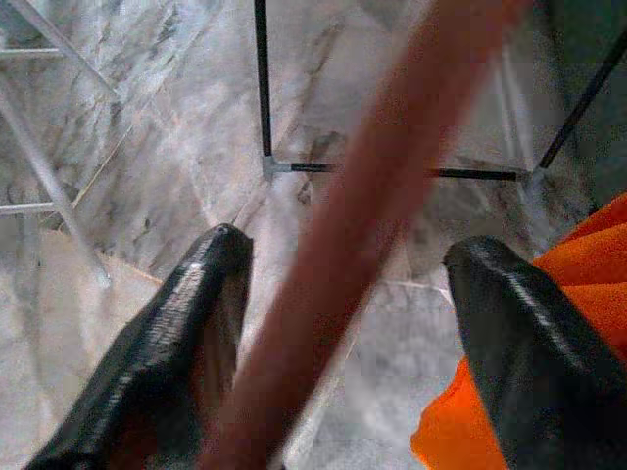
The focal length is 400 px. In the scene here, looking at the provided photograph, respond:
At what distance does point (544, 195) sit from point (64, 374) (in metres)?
1.010

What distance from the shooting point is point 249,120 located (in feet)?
2.851

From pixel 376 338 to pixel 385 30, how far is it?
0.720 m

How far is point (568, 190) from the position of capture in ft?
2.826

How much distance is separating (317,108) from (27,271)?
2.198 feet

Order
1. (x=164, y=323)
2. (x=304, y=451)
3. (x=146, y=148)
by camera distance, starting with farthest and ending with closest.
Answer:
(x=146, y=148) → (x=304, y=451) → (x=164, y=323)

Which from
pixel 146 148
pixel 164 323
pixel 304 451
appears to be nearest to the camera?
pixel 164 323

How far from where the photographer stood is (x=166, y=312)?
0.062 meters

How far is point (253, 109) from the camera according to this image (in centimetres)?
87.8

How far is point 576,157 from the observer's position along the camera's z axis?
2.854 feet

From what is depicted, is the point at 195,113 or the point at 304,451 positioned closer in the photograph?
the point at 304,451

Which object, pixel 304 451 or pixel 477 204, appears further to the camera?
pixel 477 204

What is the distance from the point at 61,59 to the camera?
891 millimetres

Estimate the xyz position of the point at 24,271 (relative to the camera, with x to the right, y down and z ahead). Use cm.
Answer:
(-55.6, 7.8, 75.2)

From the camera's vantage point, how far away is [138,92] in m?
0.878

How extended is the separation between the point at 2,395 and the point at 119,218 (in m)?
0.359

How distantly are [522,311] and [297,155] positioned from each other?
2.641 feet

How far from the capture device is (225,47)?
925mm

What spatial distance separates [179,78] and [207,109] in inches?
4.10

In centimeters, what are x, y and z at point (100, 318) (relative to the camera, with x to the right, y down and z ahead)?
(-39.8, 16.3, 73.2)

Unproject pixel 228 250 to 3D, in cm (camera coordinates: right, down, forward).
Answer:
(-1.7, 0.4, 7.9)

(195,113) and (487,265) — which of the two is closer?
(487,265)

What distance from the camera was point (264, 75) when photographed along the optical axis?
0.646m
